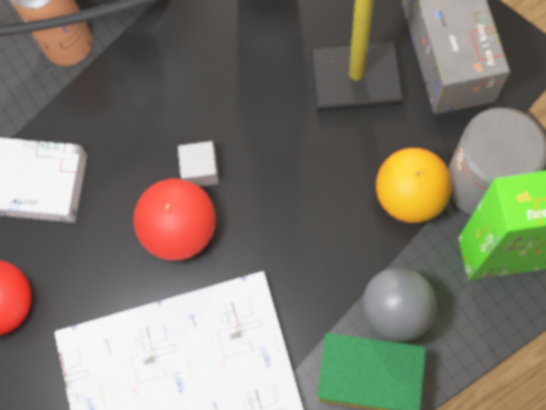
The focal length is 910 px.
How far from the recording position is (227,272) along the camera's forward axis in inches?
34.88

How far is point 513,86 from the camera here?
3.043 ft

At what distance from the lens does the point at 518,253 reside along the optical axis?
0.781 metres

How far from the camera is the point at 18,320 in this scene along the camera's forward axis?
33.37 inches

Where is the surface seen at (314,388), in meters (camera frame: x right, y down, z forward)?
(0.038, 0.170, 0.853)

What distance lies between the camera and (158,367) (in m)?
0.851

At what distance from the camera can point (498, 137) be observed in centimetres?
79.7

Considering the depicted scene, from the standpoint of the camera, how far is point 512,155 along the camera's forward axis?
0.792 metres

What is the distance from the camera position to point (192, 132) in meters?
0.928

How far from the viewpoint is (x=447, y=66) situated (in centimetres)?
85.7
